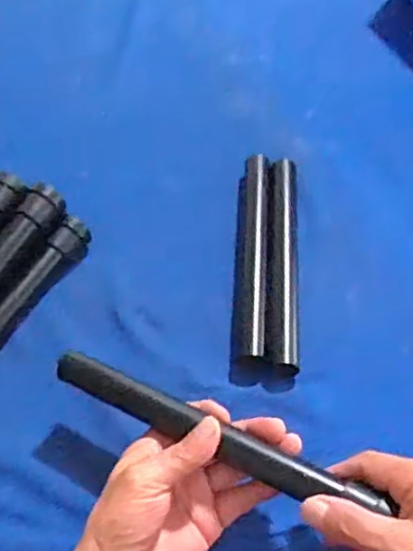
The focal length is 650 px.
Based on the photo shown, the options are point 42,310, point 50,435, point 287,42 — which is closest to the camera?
point 50,435

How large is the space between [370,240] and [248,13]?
37.3 centimetres

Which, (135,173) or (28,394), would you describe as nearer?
(28,394)

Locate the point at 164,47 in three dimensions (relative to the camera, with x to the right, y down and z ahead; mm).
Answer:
(-45, -248, 728)

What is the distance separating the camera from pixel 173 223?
59.1 centimetres

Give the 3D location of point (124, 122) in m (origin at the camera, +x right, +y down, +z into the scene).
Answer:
(-0.082, -0.151, 0.657)

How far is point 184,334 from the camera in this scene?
0.533 m

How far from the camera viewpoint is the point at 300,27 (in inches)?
30.63

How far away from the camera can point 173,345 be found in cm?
53.0

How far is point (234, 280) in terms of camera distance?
0.556 meters

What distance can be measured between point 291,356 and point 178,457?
5.45 inches

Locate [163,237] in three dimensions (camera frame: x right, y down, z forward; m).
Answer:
(-0.038, -0.033, 0.581)

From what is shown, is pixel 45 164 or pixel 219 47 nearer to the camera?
pixel 45 164

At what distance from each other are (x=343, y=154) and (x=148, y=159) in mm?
187

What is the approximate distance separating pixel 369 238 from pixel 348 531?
277 millimetres

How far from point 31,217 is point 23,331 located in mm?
95

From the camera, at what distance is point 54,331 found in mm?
538

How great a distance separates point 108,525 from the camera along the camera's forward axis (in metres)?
0.384

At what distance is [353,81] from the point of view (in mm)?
696

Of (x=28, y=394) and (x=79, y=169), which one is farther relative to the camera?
(x=79, y=169)

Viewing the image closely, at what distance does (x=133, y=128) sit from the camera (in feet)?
2.148

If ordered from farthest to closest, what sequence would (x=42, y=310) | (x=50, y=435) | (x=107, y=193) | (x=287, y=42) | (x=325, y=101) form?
(x=287, y=42), (x=325, y=101), (x=107, y=193), (x=42, y=310), (x=50, y=435)

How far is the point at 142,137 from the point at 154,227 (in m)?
0.111
